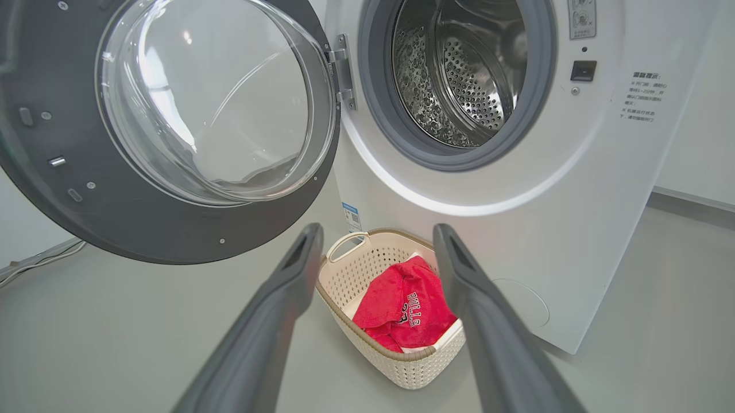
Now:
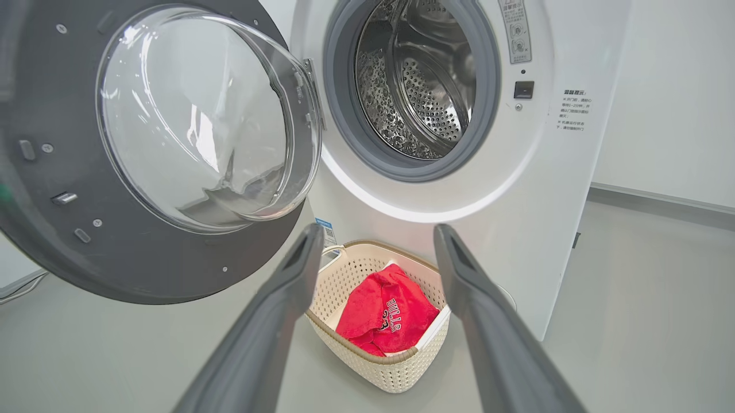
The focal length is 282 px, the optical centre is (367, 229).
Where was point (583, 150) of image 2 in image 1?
[649, 144]
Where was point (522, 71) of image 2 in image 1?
[584, 49]
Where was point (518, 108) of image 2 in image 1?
[574, 92]
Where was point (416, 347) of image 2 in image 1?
[434, 347]
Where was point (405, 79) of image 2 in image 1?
[446, 60]
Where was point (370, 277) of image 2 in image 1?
[392, 268]
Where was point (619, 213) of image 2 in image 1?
[676, 220]
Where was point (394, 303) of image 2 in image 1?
[415, 297]
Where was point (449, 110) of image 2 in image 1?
[492, 96]
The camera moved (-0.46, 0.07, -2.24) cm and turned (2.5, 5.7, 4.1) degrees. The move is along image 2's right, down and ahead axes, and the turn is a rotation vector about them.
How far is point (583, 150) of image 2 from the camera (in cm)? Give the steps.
In image 1: (649, 144)
Lens distortion: too large to triangulate
Depth by eye: about 32.1 cm
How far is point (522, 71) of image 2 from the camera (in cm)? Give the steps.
In image 1: (584, 49)
Lens distortion: too large to triangulate
Depth by eye: about 32.8 cm
